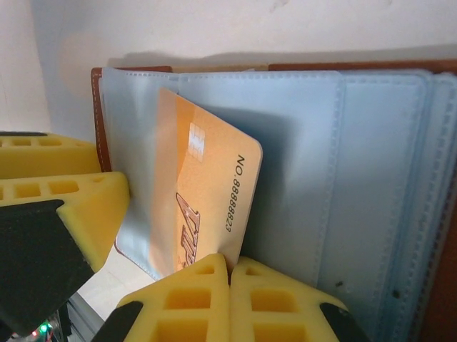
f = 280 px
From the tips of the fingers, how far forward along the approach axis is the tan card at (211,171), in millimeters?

Close to 8mm.

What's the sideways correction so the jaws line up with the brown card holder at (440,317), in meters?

Maybe 0.044m to the right.

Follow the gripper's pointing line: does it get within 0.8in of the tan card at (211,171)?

No.

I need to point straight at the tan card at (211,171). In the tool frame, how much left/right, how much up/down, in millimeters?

The gripper should go 6mm to the left and 34mm up.

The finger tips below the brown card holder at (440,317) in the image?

No.

